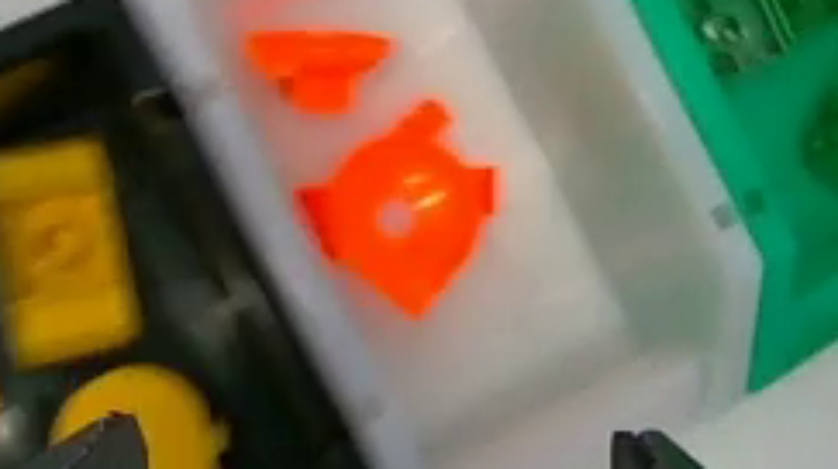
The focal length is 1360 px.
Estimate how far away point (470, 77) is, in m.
0.44
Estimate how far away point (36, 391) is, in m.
0.39
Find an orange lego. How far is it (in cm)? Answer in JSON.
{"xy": [405, 212], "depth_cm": 40.7}
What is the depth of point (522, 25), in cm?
41.1
